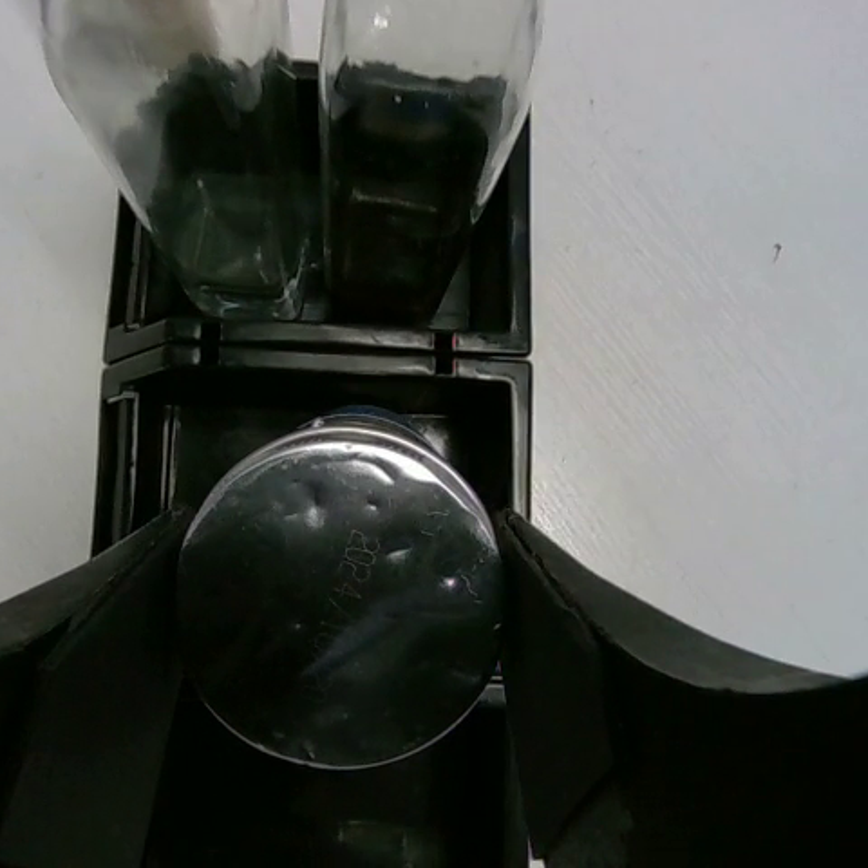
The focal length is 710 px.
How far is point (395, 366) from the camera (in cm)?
27.1
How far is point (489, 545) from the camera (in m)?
0.122
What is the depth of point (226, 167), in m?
0.205
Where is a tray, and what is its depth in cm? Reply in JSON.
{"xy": [481, 317], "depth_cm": 30.2}
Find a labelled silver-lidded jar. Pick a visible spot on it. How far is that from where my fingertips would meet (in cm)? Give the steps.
Where the fingertips would meet: pixel (346, 523), depth ≈ 14.9 cm
Labelled silver-lidded jar: pixel (342, 588), depth ≈ 12.0 cm
Ahead = object depth - fingertip depth = 12.0 - 14.9 = -2.9 cm
Right of the fingertips ≈ 0.1 cm
Down from the fingertips ≈ 0.8 cm
Distance = sqrt(ahead^2 + right^2 + down^2) = sqrt((-2.9)^2 + 0.1^2 + 0.8^2) = 3.0 cm
